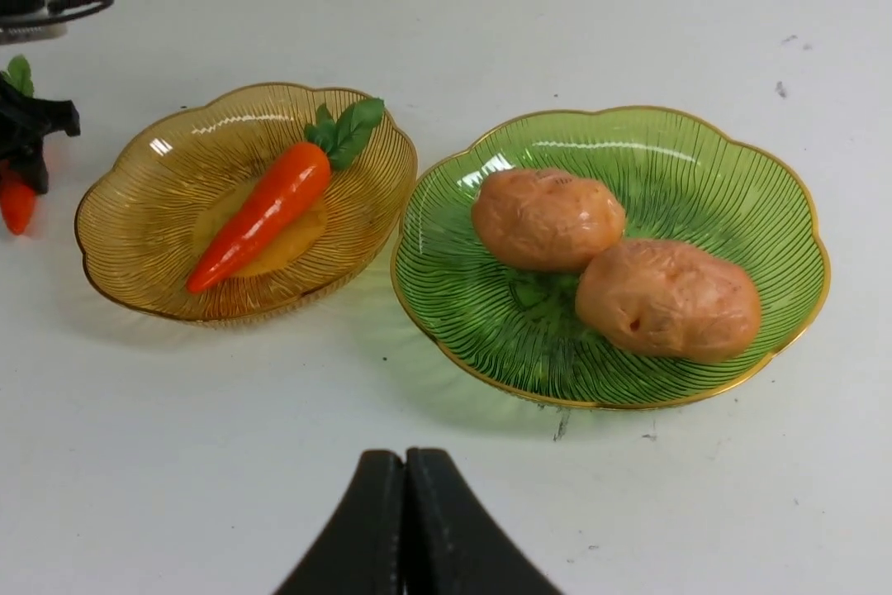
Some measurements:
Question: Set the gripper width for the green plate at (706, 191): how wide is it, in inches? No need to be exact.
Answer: approximately 10in

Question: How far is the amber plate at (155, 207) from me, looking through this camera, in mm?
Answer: approximately 549mm

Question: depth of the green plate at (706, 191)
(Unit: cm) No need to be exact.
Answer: approximately 49cm

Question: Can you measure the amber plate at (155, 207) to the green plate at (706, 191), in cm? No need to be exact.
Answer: approximately 38cm

